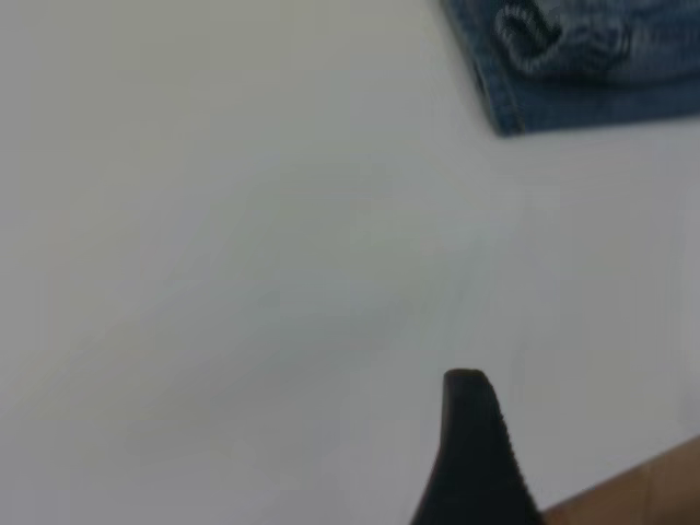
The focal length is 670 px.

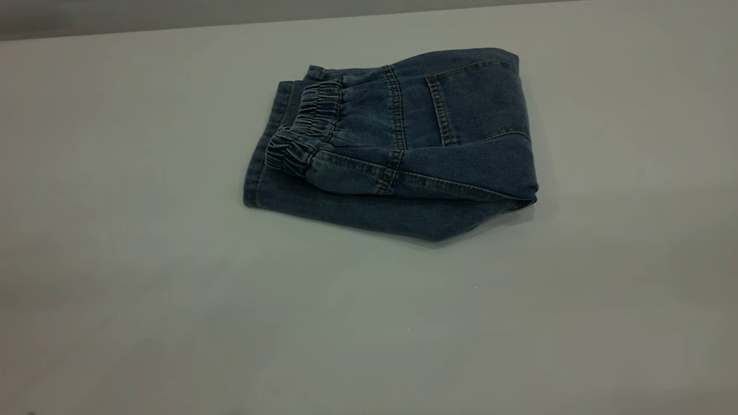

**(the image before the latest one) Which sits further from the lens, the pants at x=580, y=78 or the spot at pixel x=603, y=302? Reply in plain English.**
Measured from the camera, the farther of the spot at pixel x=603, y=302 and the pants at x=580, y=78 is the pants at x=580, y=78.

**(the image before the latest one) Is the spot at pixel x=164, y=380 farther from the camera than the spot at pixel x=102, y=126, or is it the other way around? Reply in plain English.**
Of the spot at pixel x=164, y=380 and the spot at pixel x=102, y=126, the camera is farther from the spot at pixel x=102, y=126.

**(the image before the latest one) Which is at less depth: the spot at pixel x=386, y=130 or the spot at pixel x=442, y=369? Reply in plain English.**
In the comparison between the spot at pixel x=386, y=130 and the spot at pixel x=442, y=369, the closer to the camera is the spot at pixel x=442, y=369.

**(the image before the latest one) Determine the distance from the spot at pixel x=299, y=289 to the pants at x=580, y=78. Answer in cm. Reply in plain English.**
From the spot at pixel x=299, y=289 to the pants at x=580, y=78 it is 26.2 cm.

